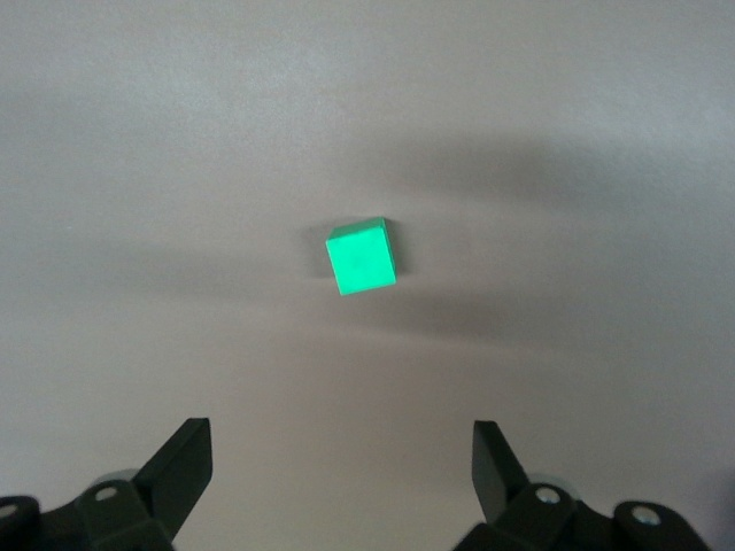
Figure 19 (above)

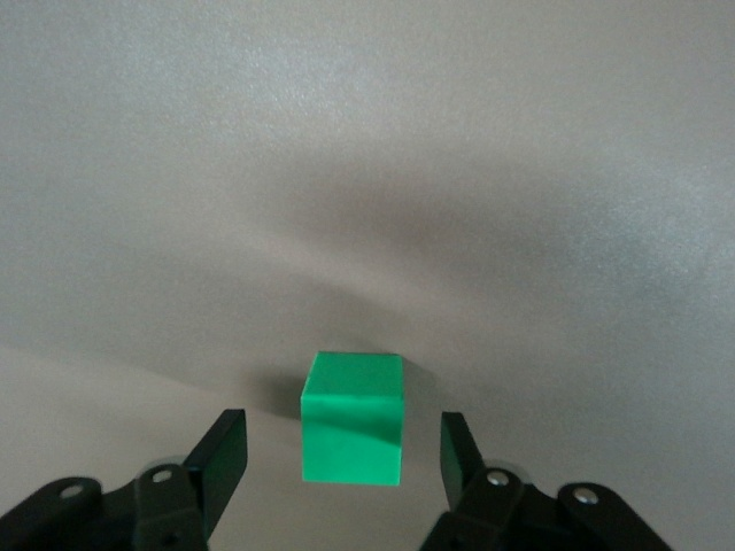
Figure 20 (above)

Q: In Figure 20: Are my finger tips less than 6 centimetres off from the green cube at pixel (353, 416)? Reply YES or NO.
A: YES
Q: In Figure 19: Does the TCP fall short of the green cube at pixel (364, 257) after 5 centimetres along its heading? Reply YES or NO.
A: YES
